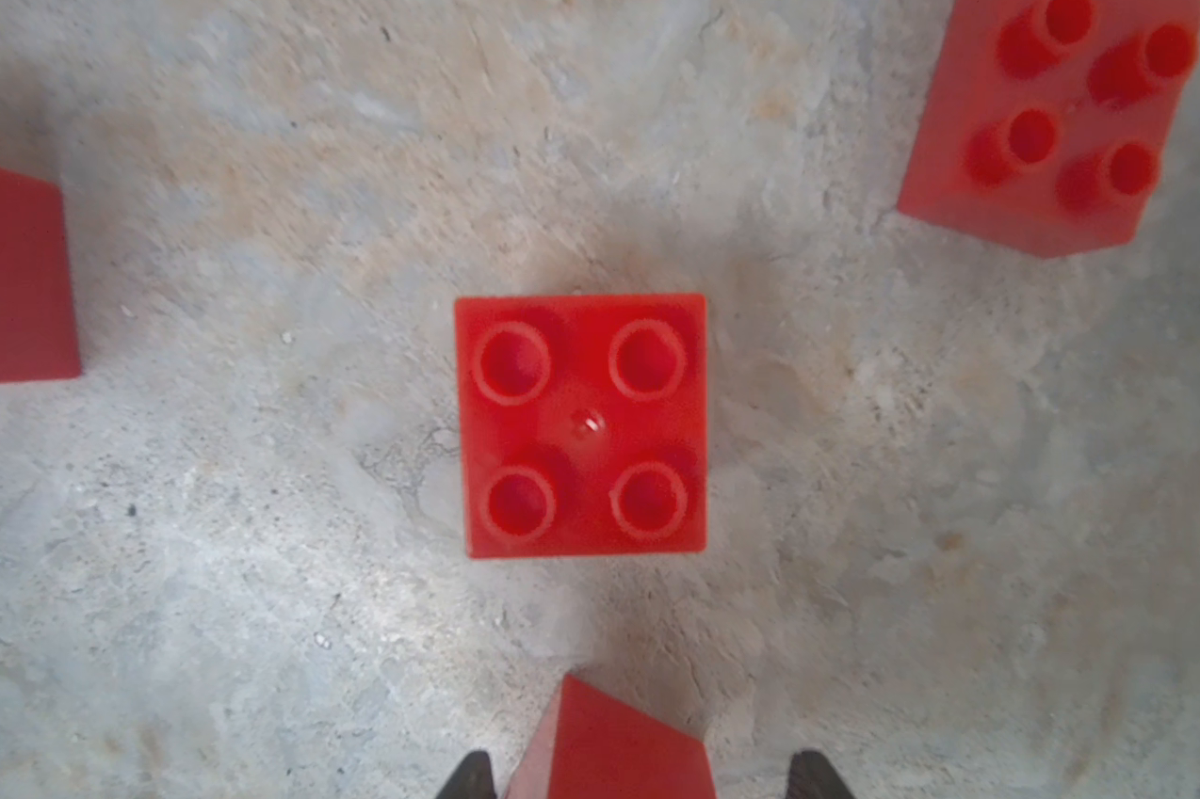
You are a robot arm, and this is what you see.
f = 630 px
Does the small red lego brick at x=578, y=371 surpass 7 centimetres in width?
no

